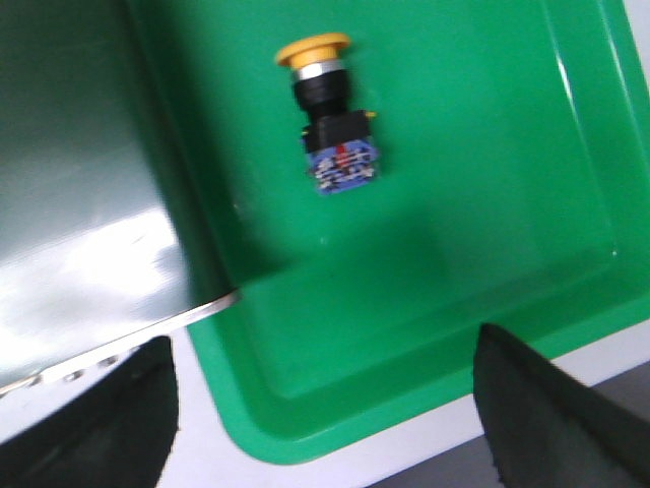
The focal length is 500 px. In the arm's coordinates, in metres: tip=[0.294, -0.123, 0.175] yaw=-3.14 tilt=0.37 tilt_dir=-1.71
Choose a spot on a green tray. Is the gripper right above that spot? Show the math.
Green tray: pixel (504, 214)
Where the gripper would land: (315, 292)
Error right in the picture ≈ 0.110 m
Error up in the picture ≈ 0.042 m
Picture right, in the arm's axes = (cos(yaw), sin(yaw)) = (cos(-3.14), sin(-3.14)) = (-1.000, -0.002)
Picture up, in the arm's axes = (-sin(yaw), cos(yaw)) = (0.002, -1.000)
Move = error right × picture right + error up × picture up = 0.110 × (-1.000, -0.002) + 0.042 × (0.002, -1.000) = (-0.110, -0.042) m
Goal = tip + move = (0.294, -0.123) + (-0.110, -0.042) = (0.184, -0.165) m
Length of the move = √((-0.110)² + (-0.042)²) = 0.118 m
Lined up (within 0.02 m)? 0.118 ≥ 0.02, so no
